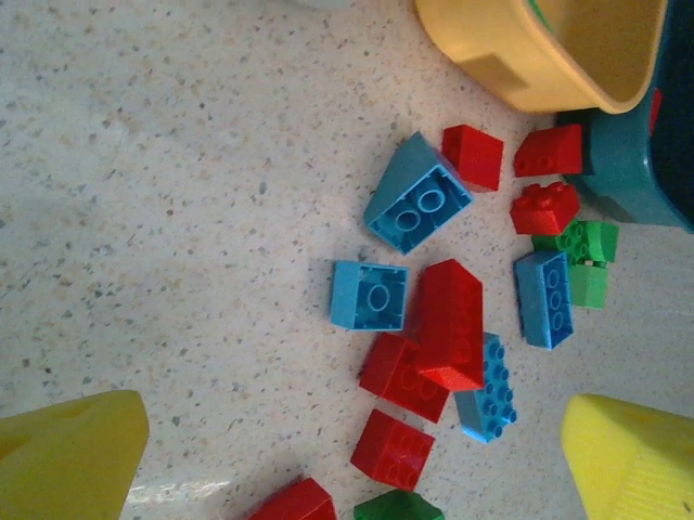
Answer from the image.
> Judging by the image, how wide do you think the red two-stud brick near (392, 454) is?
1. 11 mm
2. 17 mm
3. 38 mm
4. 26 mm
3
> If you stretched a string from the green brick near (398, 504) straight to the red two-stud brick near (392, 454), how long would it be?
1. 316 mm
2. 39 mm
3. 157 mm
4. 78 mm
2
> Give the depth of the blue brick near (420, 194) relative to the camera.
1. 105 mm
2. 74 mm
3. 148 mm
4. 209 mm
4
